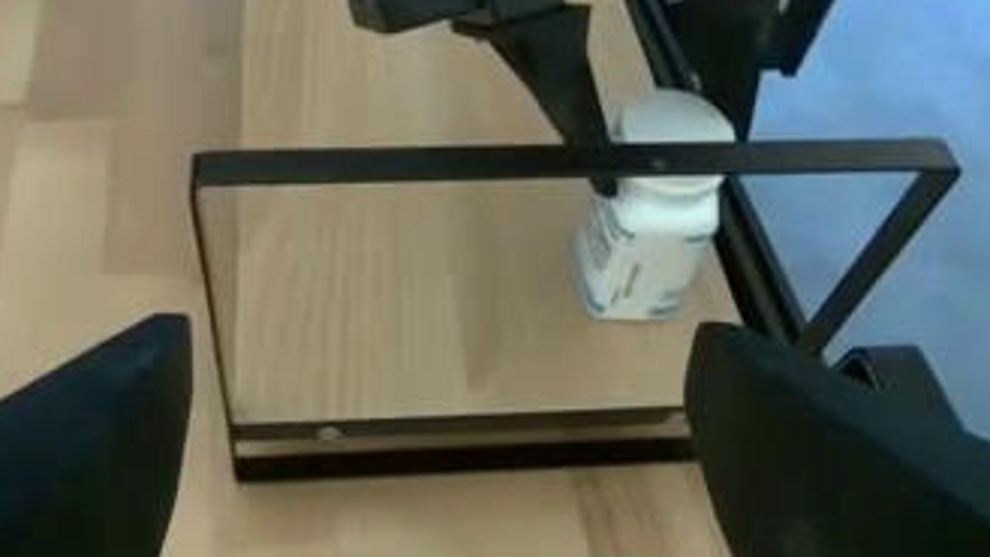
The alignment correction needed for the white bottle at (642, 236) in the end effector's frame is 4 inches right and 3 inches down.
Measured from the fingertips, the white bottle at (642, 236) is 10 inches away.
